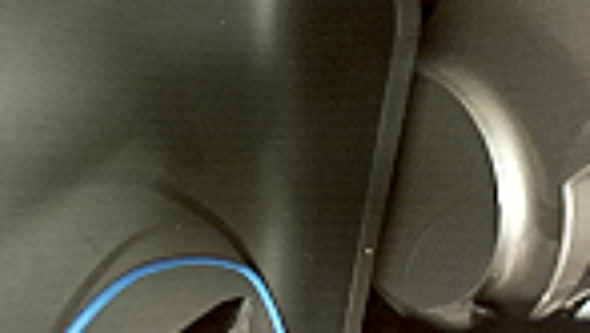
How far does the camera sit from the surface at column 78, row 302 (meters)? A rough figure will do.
Approximately 0.14 meters.
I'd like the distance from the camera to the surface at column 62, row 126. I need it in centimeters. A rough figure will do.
Approximately 12 centimeters.
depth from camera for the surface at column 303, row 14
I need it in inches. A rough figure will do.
Approximately 5 inches.
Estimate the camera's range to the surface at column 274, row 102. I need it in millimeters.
Approximately 148 millimeters.
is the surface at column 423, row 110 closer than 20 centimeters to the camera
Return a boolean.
True
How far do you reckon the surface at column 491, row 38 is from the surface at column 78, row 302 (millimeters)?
Approximately 176 millimeters.
